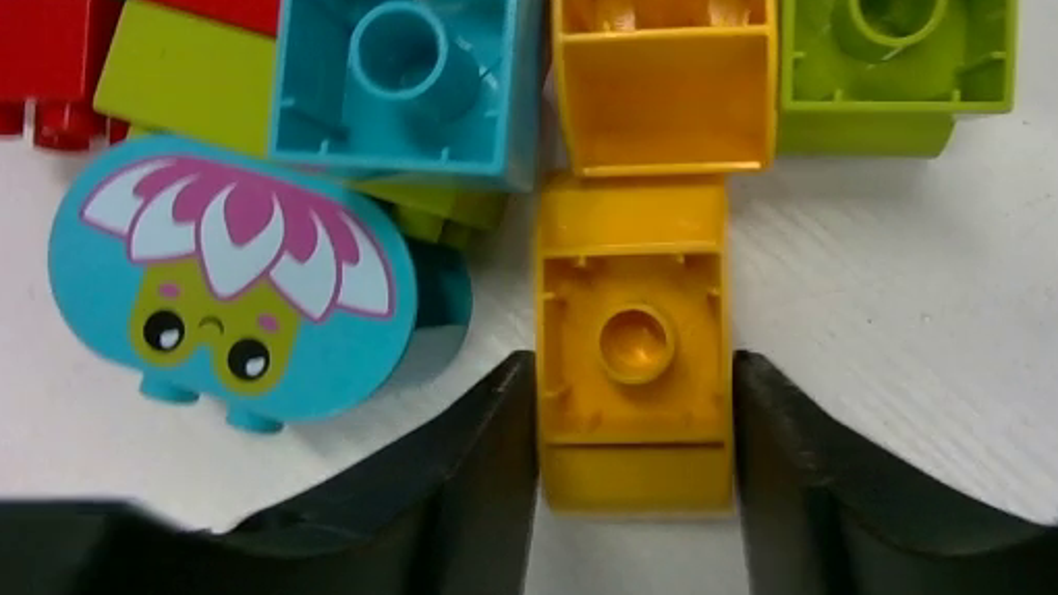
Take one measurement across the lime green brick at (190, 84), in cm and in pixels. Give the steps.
Actual span: about 1.9 cm
Edges: (176, 133), (210, 22)
Span in pixels = sqrt((210 - 176)^2 + (133 - 22)^2) = 116 px
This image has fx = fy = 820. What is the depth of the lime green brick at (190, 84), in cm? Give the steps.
Distance from the camera = focal length * actual span / span in pixels = 820 * 1.9 / 116 = 13.4 cm
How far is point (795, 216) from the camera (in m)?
0.15
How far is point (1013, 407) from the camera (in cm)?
14.6
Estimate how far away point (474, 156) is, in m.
0.11
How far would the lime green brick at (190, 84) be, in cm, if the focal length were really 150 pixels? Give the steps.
Distance from the camera = focal length * actual span / span in pixels = 150 * 1.9 / 116 = 2.5 cm
